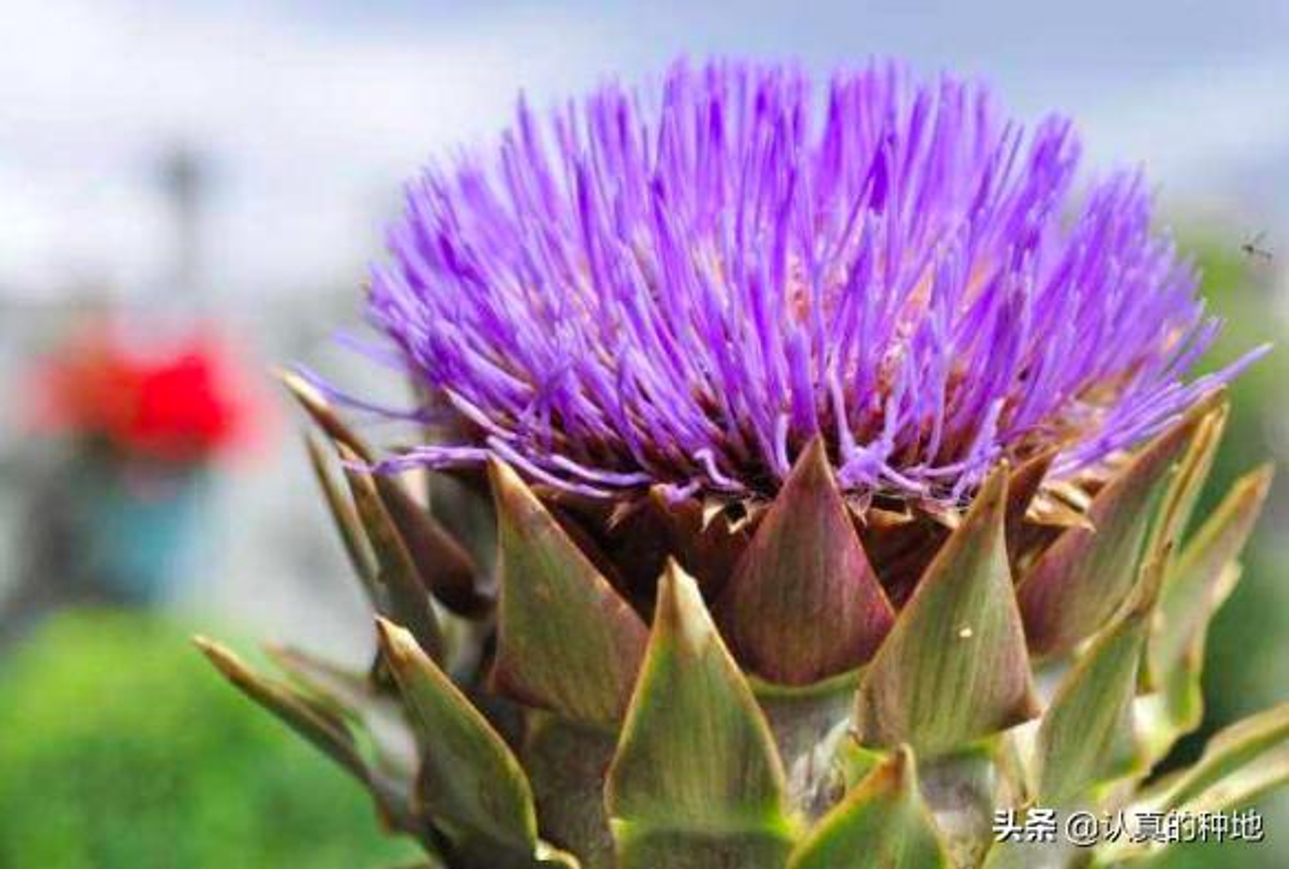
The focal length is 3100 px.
Estimate the camera's range to the purple floret.
1. 0.079 meters
2. 0.041 meters
3. 0.154 meters
4. 0.297 meters
4
What's the straight distance from the spot at (551, 644) over to the purple floret located at (788, 288)?
1. 0.041 meters
2. 0.070 meters
1
Along the viewing direction, how far away is the spot at (732, 301)?
1. 0.434 meters
2. 0.294 meters
2
Has the spot at (978, 626) got more than 0.6 meters of space between it and the camera?
1. Yes
2. No
2
Between the spot at (978, 432) and the spot at (732, 301), how far is it?
1. 0.060 meters
2. 0.012 meters
3. 0.006 meters
4. 0.027 meters
4
Tell me the distance from the viewpoint to the spot at (978, 432).
1. 0.299 meters
2. 0.149 meters
1
